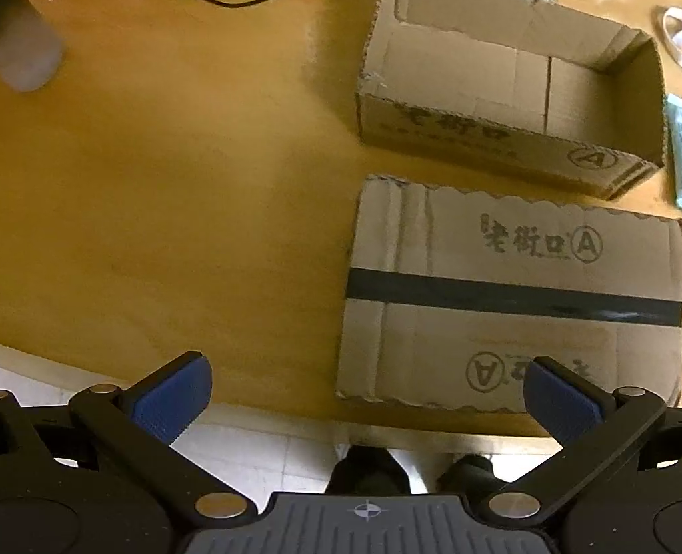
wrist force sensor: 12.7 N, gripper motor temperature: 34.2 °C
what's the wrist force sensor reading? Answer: the wrist force sensor reads 12.7 N.
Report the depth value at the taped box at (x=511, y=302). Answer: Around 27 cm.
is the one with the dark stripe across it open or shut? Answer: it looks shut, with its lid side facing up.
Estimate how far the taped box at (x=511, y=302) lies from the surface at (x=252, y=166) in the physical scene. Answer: Around 22 cm.
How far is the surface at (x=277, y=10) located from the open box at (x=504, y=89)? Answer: Around 22 cm.
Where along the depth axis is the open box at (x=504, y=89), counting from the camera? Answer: Around 38 cm.
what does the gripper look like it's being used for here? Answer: it looks like it's being used to handle or sort boxes, though nothing is in its grip yet.
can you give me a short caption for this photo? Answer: a gripper's view of some cardboard on a wooden tabletop.
